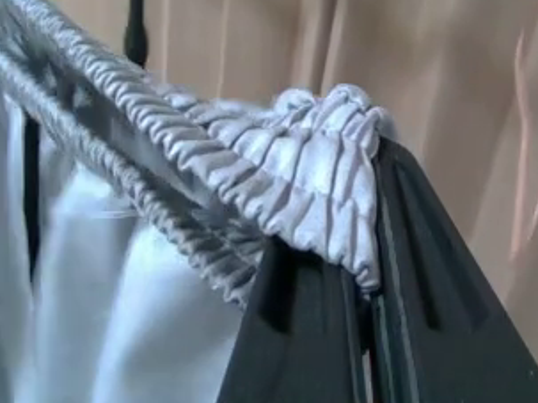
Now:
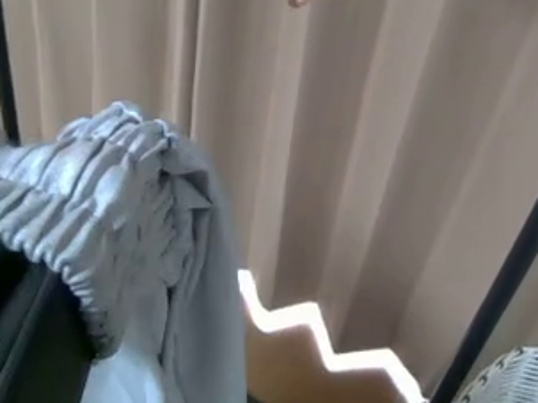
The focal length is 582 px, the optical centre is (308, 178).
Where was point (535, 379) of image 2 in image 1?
out of view
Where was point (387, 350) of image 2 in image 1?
out of view
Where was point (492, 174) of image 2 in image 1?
out of view
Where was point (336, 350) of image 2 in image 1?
out of view
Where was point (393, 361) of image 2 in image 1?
out of view
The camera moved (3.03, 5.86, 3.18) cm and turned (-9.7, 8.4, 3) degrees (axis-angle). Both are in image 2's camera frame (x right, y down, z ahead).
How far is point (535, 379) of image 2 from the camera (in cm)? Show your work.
Match in image 1: out of view, so can't triangulate
Estimated depth ≈ 69.1 cm
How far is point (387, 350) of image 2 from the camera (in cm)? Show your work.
Match in image 1: out of view, so can't triangulate
Estimated depth ≈ 105.0 cm
